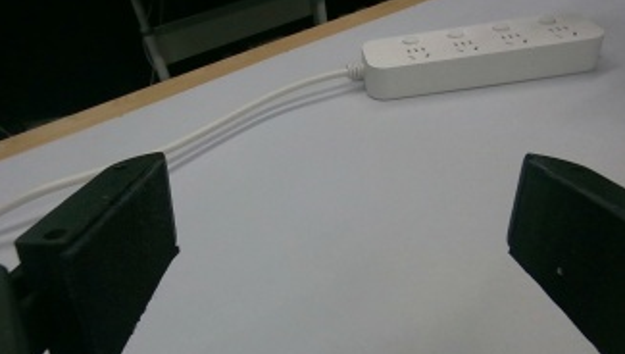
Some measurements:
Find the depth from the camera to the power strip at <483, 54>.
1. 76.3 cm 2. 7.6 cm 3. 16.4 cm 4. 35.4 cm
4.
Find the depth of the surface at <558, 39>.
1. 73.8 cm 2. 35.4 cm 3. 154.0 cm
2.
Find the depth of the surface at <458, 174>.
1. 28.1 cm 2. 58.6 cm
1.
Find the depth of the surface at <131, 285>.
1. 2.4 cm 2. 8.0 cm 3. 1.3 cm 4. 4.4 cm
2.
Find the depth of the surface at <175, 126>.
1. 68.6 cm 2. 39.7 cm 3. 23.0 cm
2.
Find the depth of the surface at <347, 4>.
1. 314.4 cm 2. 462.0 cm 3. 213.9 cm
3.
